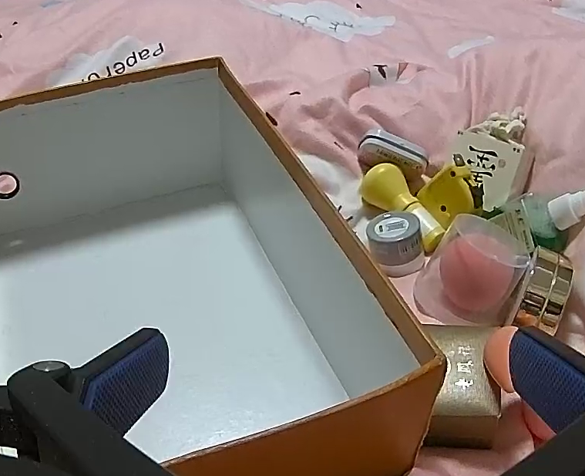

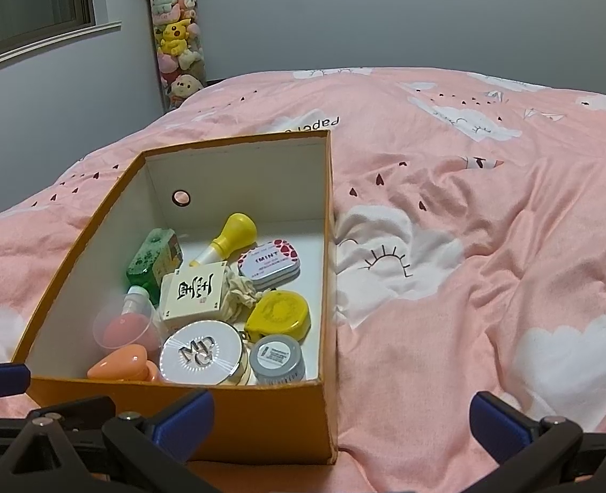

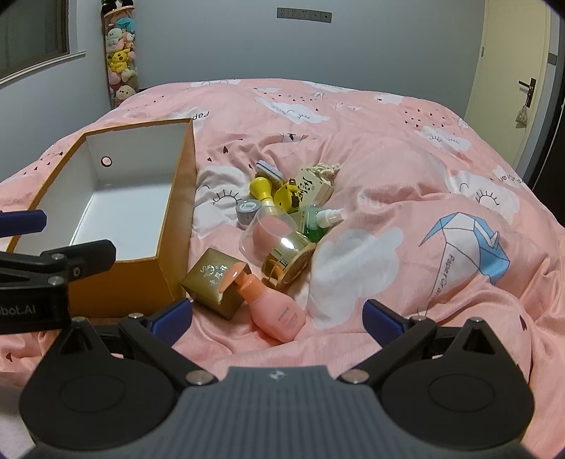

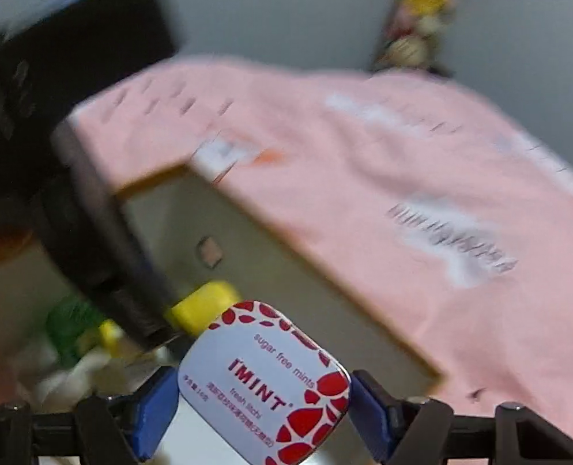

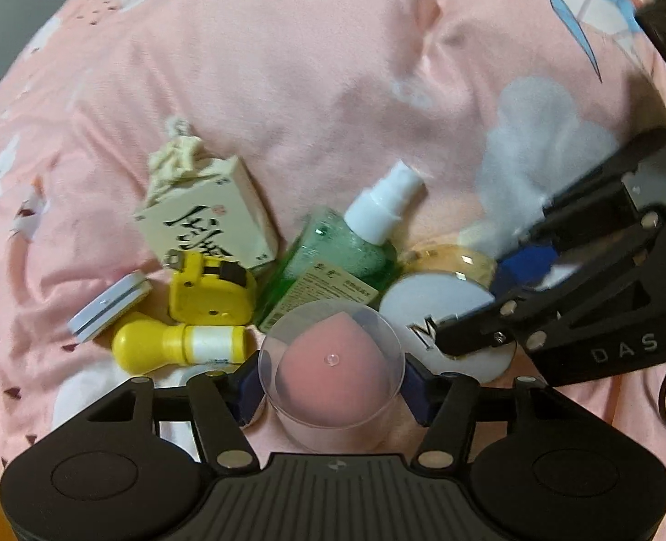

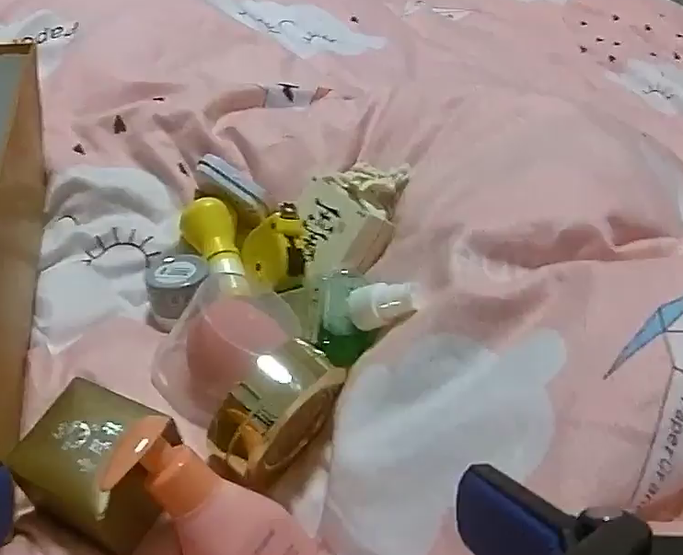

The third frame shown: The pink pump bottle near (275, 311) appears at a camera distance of 271 millimetres.
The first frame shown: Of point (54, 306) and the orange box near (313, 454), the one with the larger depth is point (54, 306).
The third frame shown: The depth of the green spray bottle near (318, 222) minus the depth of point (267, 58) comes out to -1397 millimetres.
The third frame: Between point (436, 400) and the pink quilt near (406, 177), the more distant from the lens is the pink quilt near (406, 177).
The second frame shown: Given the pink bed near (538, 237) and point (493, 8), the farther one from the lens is point (493, 8).
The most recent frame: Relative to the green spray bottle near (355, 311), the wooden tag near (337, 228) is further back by 63 millimetres.
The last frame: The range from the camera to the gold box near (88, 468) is 267 millimetres.
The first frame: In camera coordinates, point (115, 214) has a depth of 448 millimetres.
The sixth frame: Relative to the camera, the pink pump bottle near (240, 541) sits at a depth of 268 millimetres.
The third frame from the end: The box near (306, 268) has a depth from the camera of 263 millimetres.
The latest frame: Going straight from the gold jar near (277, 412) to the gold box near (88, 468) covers 89 millimetres.
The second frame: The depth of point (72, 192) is 581 millimetres.
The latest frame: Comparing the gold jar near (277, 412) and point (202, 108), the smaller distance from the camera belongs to the gold jar near (277, 412).
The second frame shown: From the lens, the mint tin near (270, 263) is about 401 millimetres away.
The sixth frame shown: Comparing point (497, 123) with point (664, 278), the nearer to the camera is point (664, 278).
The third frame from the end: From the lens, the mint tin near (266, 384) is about 127 millimetres away.
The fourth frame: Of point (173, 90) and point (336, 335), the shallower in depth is point (336, 335).
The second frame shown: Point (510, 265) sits 364 millimetres from the camera.
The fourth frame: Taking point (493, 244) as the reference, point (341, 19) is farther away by 1246 millimetres.
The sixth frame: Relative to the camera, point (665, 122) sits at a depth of 780 millimetres.
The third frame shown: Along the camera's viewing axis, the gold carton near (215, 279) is 278 millimetres out.
